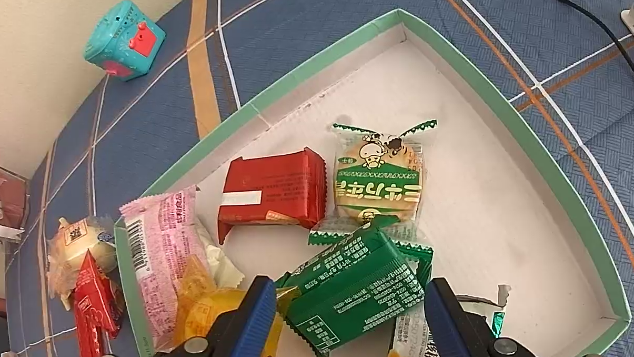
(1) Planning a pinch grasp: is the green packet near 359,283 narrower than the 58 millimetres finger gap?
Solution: yes
